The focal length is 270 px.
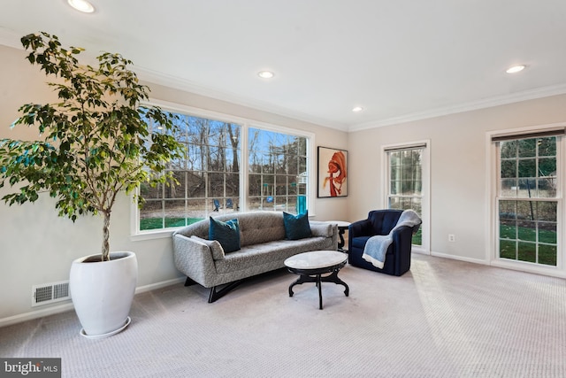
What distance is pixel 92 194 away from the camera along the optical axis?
2.43 metres

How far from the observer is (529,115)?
151 inches

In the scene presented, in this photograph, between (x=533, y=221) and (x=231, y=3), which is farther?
(x=533, y=221)

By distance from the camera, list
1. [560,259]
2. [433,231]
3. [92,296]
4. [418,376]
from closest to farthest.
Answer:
[418,376] → [92,296] → [560,259] → [433,231]

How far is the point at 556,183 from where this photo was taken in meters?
3.69

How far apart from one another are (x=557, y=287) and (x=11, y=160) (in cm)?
560

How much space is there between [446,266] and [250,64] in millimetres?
3950

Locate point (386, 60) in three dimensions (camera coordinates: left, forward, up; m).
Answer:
(-1.09, 2.87, 1.35)

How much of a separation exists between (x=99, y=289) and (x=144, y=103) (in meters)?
2.06

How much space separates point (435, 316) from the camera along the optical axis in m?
2.54

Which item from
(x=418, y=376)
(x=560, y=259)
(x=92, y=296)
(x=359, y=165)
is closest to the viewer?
(x=418, y=376)

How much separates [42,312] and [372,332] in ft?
10.0

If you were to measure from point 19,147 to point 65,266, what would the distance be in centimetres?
130

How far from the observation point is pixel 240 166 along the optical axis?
415 centimetres

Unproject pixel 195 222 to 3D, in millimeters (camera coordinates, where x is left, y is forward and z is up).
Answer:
(1177, 3633, -450)

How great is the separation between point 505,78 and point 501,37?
1.19 m

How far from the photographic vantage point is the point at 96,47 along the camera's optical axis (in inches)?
104

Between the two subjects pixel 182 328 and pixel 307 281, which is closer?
pixel 182 328

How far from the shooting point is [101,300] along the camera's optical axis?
2.18 meters

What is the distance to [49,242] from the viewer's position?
2613 mm

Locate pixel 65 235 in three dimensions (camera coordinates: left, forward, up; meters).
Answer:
(2.16, 2.69, -0.46)

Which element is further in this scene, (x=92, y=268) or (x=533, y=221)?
(x=533, y=221)

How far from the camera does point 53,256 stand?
2.63 meters
